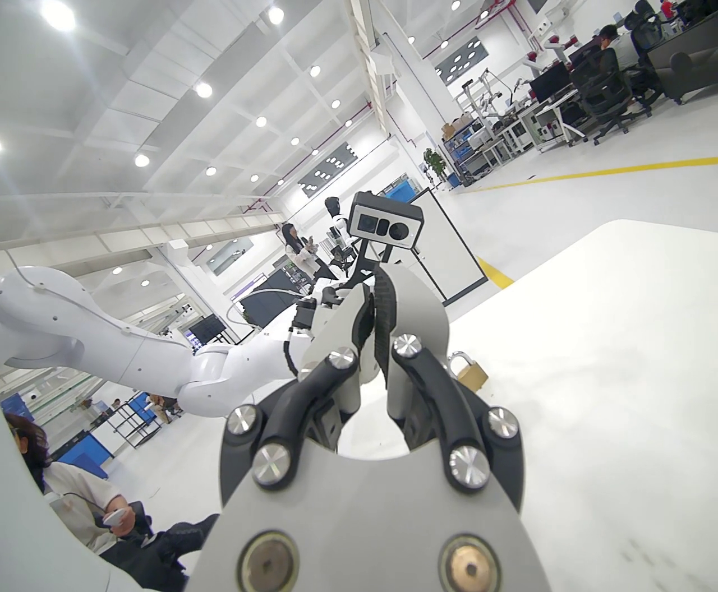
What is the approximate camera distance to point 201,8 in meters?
2.264

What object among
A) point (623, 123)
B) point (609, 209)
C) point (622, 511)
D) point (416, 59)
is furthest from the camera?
point (416, 59)

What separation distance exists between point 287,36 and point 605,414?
15.672 feet

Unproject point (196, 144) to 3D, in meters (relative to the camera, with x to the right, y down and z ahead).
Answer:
(-2.596, -2.132, 3.914)

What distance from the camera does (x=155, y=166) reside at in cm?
366.8

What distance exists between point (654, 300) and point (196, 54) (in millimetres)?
4071

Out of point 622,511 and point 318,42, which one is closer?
point 622,511

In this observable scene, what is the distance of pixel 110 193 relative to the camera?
3355 mm

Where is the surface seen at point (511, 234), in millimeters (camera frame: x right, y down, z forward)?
(1468, -492, 2653)

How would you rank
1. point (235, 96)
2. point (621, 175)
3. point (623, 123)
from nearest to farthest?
1. point (621, 175)
2. point (623, 123)
3. point (235, 96)

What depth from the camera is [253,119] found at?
13.902 ft

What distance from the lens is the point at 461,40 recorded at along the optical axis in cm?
571.4

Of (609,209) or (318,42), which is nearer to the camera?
(609,209)

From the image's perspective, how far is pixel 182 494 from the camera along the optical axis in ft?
7.892

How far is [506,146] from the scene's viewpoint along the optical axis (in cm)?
562.8

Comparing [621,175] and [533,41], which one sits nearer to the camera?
[621,175]

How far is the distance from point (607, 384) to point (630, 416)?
0.042 metres

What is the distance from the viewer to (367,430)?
0.458 meters

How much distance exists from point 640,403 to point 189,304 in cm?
663.5

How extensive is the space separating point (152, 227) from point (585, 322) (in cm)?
600.5

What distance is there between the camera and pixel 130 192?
3.691 meters

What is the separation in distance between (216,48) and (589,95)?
430.5 cm

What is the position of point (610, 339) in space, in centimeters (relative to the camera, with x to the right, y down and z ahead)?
(28.3, 6.5, 29.5)
